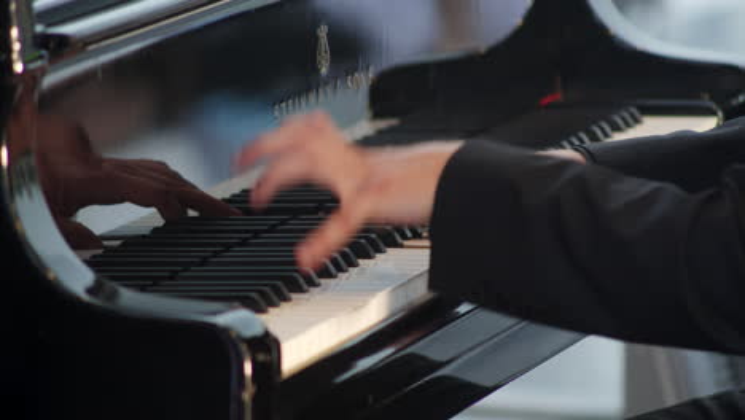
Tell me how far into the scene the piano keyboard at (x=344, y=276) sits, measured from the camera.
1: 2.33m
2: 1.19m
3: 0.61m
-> 1
